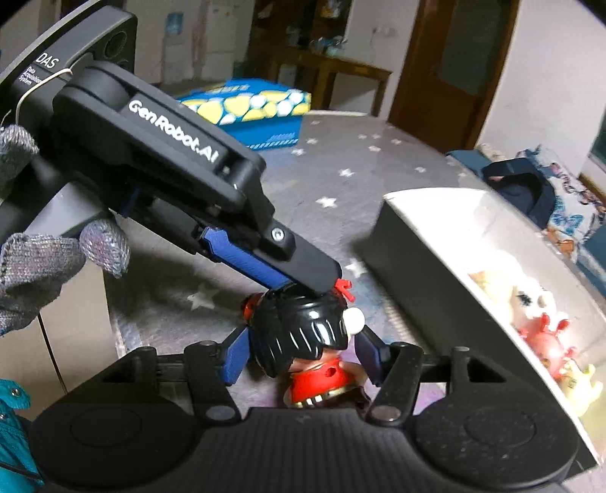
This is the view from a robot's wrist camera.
Q: Quick one: the spot at (454,109) or the spot at (236,48), which is farther out from the camera?
[A] the spot at (454,109) [B] the spot at (236,48)
A: B
Q: I need to know which is nearer the camera, the spot at (333,91) or the spot at (335,275).
[A] the spot at (335,275) [B] the spot at (333,91)
A: A
Q: Distance from camera: which is greater, the spot at (108,116) or the spot at (116,345)?
[A] the spot at (108,116) [B] the spot at (116,345)
A: B
Q: What's the z-distance of the spot at (527,377) from the camera?
[A] 12 centimeters [B] 6 centimeters
A: A
Q: Roughly how far is the spot at (236,48) from the spot at (527,377) in the actual scene?
[A] 457 centimeters [B] 143 centimeters [C] 256 centimeters [D] 816 centimeters
A: A
